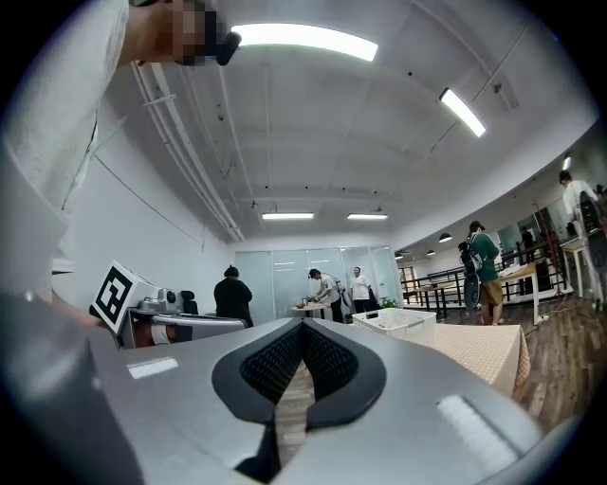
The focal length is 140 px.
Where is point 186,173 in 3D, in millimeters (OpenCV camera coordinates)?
(-1652, -1004, 1556)

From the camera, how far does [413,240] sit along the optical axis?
3792 mm

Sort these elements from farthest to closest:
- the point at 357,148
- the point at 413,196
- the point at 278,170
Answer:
the point at 413,196 > the point at 278,170 > the point at 357,148

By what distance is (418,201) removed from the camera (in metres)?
3.495

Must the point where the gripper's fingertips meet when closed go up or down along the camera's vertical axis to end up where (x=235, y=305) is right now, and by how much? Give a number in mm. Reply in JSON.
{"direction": "down", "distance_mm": 743}

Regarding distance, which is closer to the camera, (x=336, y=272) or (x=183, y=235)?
(x=183, y=235)

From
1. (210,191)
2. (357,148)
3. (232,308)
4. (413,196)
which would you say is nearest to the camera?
(232,308)

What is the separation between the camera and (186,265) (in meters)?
2.050

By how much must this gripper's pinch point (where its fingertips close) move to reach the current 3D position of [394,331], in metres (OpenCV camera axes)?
(0.305, 0.232, 0.278)

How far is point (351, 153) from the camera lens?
2691 millimetres

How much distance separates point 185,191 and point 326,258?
152.25 inches

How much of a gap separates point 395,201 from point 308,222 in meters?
2.893

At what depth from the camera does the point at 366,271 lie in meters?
4.341

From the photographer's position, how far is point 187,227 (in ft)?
7.079

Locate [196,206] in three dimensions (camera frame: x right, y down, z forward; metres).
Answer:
(-2.180, -0.796, 2.468)

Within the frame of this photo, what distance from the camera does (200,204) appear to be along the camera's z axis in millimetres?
2607

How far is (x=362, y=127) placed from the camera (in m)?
2.099

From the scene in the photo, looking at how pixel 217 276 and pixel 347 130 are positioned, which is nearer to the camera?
pixel 347 130

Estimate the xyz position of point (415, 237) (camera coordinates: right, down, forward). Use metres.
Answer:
(3.421, -0.235, 3.717)

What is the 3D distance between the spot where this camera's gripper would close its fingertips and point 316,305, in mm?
3403

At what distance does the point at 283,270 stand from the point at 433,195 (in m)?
4.730

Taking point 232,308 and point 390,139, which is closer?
point 232,308

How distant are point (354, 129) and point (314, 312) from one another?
4.292m

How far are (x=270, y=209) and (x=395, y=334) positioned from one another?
4205 mm

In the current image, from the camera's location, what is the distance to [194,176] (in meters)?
1.629

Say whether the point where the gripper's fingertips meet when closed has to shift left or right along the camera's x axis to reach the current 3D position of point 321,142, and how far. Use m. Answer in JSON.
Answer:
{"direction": "right", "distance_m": 0.361}

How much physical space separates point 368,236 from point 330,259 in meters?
1.669
